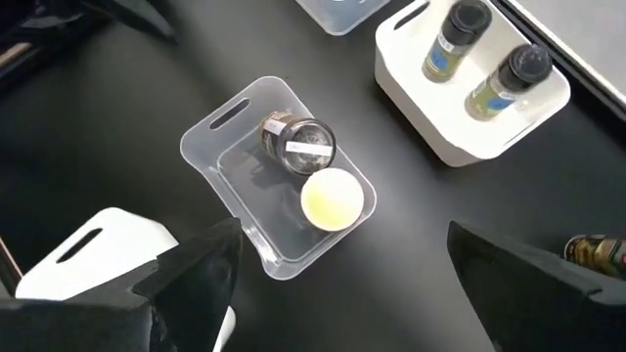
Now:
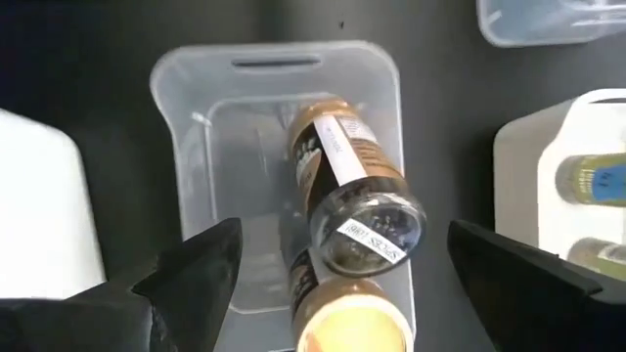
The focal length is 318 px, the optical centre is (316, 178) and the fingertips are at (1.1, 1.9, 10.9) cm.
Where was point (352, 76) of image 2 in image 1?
[269, 97]
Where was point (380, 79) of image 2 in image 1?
[279, 87]
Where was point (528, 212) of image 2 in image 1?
[408, 101]
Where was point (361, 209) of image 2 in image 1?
[290, 136]
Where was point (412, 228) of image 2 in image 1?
[318, 129]
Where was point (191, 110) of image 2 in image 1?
[207, 164]
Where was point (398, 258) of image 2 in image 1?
[330, 151]
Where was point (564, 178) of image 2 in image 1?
[426, 71]
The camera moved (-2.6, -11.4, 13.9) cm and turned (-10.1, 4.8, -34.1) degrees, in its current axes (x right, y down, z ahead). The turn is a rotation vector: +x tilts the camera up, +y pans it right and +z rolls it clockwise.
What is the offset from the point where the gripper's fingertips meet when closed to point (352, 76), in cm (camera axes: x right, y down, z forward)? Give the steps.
Same point in image 1: (269, 97)
Lens distortion: small
With the camera's turn undone = (269, 97) rotated by (10.1, -4.8, 34.1) degrees = (314, 14)
Parallax in y = 14 − 76 = -62 px
Pixels from centre = 14 − 178 = -164 px
Depth = (focal length × move down − pixels from centre × move ahead) ÷ parallax = (318 × (-11.4) − (-164) × 13.9) ÷ (-62) = (-3625.2 − (-2279.6)) ÷ (-62) = -1345.6 ÷ (-62) = 21.7 cm
Right of the camera = (x − centre x) × depth ÷ focal length = (352 − 316) × 21.7 ÷ 318 = 2.5 cm
Down from the camera = (y − centre y) × depth ÷ focal length = (76 − 178) × 21.7 ÷ 318 = -7.0 cm
Offset = (right, down, depth) − fingertips = (2.5, -7.0, 21.7) − (1.1, 1.9, 10.9) = (1.4, -8.9, 10.8) cm
Between the fingers? no
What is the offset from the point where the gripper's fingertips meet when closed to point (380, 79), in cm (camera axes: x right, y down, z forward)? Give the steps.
Same point in image 1: (279, 87)
Lens distortion: small
With the camera's turn undone = (279, 87) rotated by (10.1, -4.8, 34.1) degrees = (329, 11)
Parallax in y = 11 − 79 = -68 px
Pixels from centre = 11 − 178 = -167 px
Depth = (focal length × move down − pixels from centre × move ahead) ÷ parallax = (318 × (-11.4) − (-167) × 13.9) ÷ (-68) = (-3625.2 − (-2321.3)) ÷ (-68) = -1303.9 ÷ (-68) = 19.2 cm
Right of the camera = (x − centre x) × depth ÷ focal length = (380 − 316) × 19.2 ÷ 318 = 3.9 cm
Down from the camera = (y − centre y) × depth ÷ focal length = (79 − 178) × 19.2 ÷ 318 = -6.0 cm
Offset = (right, down, depth) − fingertips = (3.9, -6.0, 19.2) − (1.1, 1.9, 10.9) = (2.8, -7.9, 8.3) cm
Between the fingers? no
